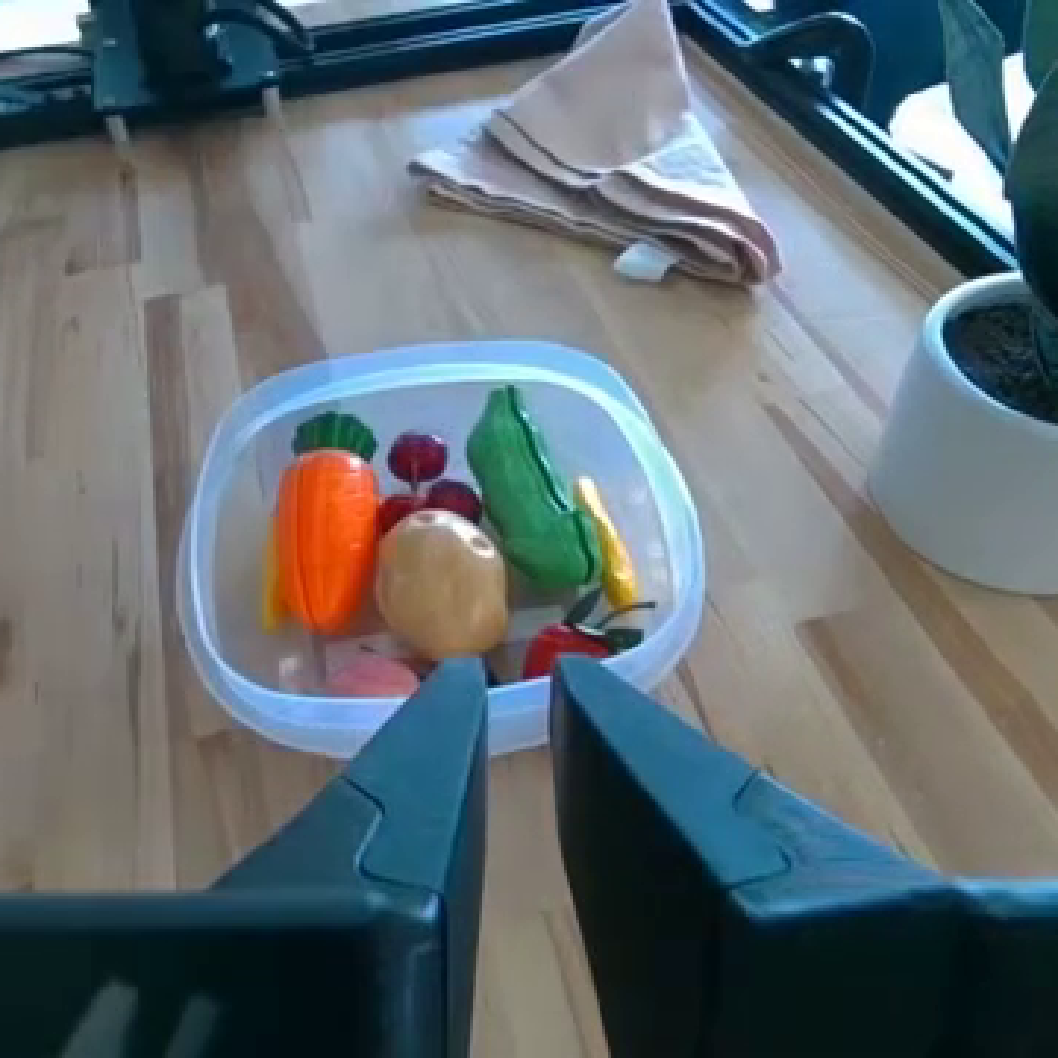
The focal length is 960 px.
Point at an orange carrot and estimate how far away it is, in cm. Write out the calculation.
Pixel: (327, 542)
Edges: (274, 540), (374, 540)
Apparent size = 374 - 274 = 100 px
True size ≈ 3.7 cm
Distance = focal length * true size / apparent size = 960 * 3.7 / 100 = 35.5 cm
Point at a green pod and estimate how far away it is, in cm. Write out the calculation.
Pixel: (527, 483)
Edges: (488, 518), (561, 478)
Apparent size = sqrt((561 - 488)^2 + (518 - 478)^2) = 83 px
True size ≈ 3.0 cm
Distance = focal length * true size / apparent size = 960 * 3.0 / 83 = 34.7 cm
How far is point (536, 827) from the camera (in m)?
0.306
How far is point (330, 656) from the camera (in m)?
0.348
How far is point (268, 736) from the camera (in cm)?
32.8
